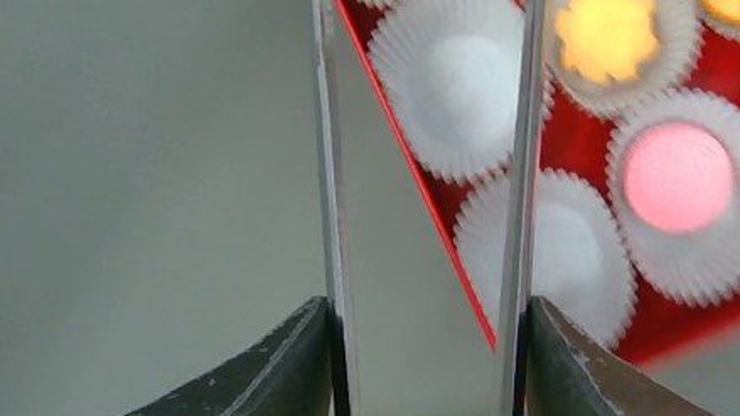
Query: Would a 50 millimetres advance of the TCP along its approach vector fall short of the paper cup seen at (582, 273)? Reply YES or NO.
Result: YES
Query: Is the gripper more to the left than the paper cup seen at (582, 273) is? Reply YES or NO.
Result: YES
